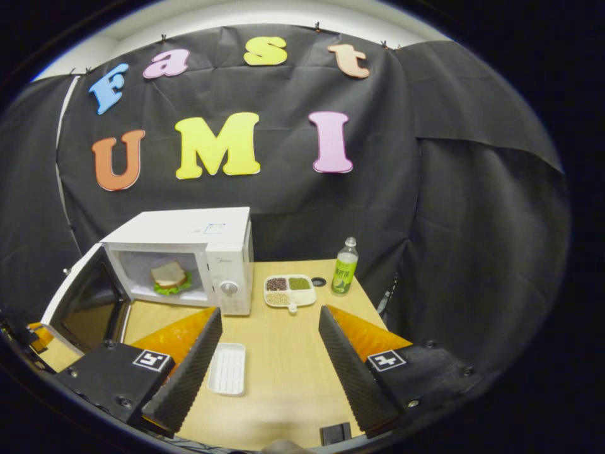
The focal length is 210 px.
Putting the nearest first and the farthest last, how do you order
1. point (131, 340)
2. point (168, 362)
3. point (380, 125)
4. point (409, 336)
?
point (168, 362)
point (131, 340)
point (380, 125)
point (409, 336)

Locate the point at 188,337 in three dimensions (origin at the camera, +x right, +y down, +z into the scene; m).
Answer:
(-0.060, 0.071, 0.083)

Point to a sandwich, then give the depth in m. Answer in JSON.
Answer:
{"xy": [170, 278], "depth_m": 0.491}

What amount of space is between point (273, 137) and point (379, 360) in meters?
0.832

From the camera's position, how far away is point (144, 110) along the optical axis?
52.1cm

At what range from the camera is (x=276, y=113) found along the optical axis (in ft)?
2.300

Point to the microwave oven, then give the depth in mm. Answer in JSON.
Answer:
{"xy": [200, 252], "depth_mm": 405}

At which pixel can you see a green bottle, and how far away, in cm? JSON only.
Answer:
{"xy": [344, 268], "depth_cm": 55.5}

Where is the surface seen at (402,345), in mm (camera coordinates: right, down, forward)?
(60, 71, 82)

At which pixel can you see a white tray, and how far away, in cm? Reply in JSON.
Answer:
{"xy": [228, 368], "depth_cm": 30.8}

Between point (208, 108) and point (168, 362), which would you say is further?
point (208, 108)

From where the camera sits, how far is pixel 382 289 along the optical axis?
3.542 feet

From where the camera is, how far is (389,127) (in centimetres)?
74.9

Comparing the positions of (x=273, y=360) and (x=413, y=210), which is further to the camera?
(x=413, y=210)

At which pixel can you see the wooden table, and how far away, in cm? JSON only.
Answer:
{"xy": [288, 353], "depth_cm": 37.7}

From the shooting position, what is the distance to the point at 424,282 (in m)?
0.826

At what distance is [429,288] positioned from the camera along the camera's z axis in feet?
2.572

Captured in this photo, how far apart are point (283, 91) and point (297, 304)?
0.906 metres

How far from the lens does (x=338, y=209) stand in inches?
33.76

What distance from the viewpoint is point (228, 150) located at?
28.34 inches

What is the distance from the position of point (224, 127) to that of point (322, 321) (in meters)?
0.835

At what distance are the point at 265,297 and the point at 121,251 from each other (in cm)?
46.4
